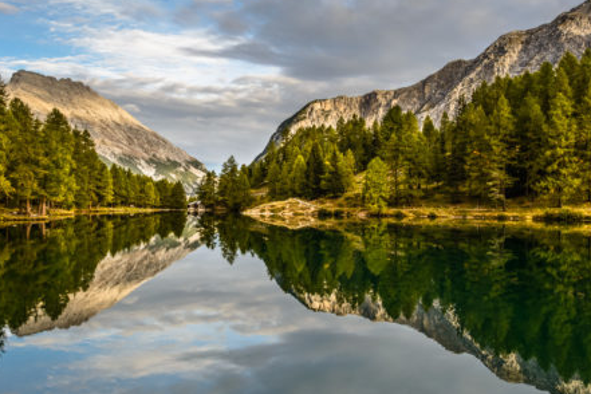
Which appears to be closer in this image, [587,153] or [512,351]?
[512,351]

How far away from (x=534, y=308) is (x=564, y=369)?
6193mm

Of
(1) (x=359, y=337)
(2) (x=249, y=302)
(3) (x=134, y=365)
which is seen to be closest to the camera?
(3) (x=134, y=365)

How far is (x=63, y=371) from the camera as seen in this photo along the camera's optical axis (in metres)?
11.9

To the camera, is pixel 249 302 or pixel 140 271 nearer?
pixel 249 302

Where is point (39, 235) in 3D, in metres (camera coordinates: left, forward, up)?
(26.71, 47.41, -4.08)

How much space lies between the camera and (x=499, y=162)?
220 feet

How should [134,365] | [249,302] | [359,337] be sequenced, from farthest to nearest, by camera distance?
[249,302]
[359,337]
[134,365]

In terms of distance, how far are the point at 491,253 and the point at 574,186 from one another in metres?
37.2

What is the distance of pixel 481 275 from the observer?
24.1 meters

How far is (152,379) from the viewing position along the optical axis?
11.1m

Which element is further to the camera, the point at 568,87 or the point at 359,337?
the point at 568,87

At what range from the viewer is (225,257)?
35.6m

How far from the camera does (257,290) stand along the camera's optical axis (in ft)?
75.6

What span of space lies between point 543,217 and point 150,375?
203ft

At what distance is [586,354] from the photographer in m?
12.0

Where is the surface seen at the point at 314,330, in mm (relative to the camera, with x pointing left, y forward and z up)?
(-708, 15807, -4882)

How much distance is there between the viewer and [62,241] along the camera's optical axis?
41711mm

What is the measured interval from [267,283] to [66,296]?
32.5ft

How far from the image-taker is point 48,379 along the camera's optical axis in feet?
37.3

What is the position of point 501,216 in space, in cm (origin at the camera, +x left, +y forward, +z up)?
(-3054, 6289, -292)

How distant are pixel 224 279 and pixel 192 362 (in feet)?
45.7

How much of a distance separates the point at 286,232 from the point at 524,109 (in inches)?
1768
